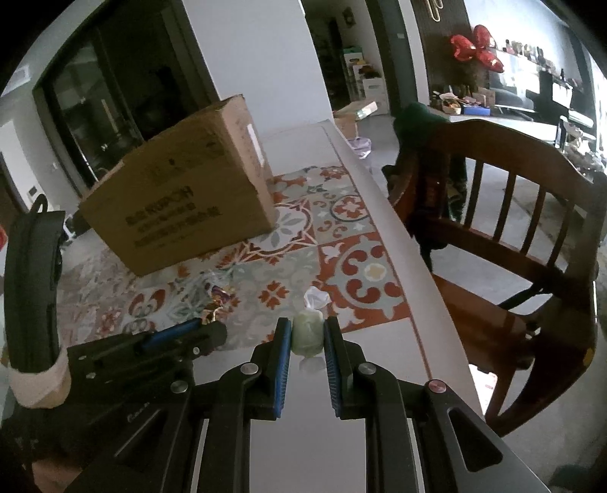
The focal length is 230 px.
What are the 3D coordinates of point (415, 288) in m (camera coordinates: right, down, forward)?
(0.087, 0.021, 0.172)

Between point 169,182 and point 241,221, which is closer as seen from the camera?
point 169,182

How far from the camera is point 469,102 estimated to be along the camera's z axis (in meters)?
1.350

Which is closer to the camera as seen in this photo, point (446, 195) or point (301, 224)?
point (301, 224)

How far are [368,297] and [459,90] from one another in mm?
2541

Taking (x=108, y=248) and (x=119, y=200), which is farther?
(x=108, y=248)

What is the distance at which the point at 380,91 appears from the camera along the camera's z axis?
2.568 meters

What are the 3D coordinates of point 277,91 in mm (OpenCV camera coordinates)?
(-166, -960, 1063)

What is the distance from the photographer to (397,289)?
178 millimetres

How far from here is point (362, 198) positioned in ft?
0.882

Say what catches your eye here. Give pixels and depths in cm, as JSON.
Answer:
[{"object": "green sweet", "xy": [306, 336], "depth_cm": 11.7}]

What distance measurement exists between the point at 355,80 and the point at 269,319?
3.871m

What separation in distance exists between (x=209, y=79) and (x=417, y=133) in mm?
1281

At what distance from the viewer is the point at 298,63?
0.946 metres

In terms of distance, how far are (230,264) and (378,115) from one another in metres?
3.609

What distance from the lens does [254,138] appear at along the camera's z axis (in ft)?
0.871

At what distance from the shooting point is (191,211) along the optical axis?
0.750 feet

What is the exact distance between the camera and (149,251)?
257 mm
